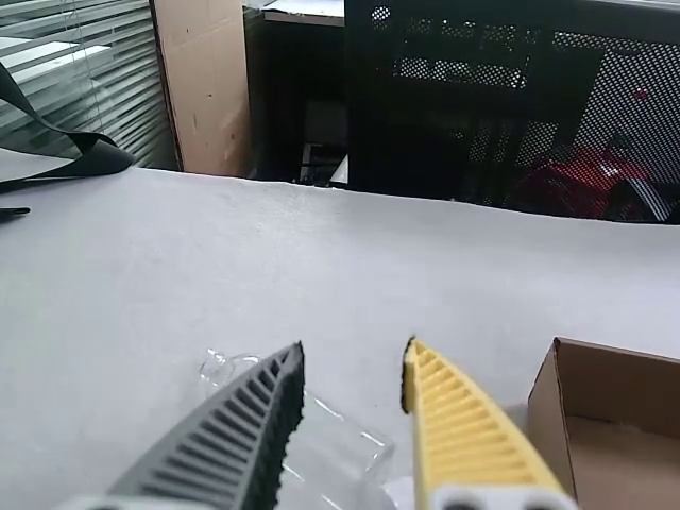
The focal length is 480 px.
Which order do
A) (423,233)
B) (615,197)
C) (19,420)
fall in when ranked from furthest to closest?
(615,197) > (423,233) > (19,420)

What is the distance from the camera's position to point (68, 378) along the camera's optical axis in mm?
272

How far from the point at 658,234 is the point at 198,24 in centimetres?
88.8

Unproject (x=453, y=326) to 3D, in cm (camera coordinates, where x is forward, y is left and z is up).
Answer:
(32.6, -7.7, -4.9)

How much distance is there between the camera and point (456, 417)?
11.2cm

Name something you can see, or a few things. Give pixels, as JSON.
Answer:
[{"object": "clear bottle", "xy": [336, 430]}]

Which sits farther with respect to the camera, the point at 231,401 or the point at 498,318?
the point at 498,318

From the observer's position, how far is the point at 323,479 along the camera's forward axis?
0.759ft

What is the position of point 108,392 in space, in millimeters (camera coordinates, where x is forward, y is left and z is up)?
(266, 128, -76)

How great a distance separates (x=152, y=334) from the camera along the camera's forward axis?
0.997 ft

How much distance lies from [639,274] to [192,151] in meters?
0.854

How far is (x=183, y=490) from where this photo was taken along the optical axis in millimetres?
79

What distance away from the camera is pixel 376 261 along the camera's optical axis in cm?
38.3

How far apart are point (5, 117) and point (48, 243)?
31.7 centimetres

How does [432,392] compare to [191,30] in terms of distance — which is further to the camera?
[191,30]

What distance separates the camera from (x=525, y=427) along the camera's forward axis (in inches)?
10.35

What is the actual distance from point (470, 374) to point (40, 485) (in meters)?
0.232

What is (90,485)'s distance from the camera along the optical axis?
223 mm
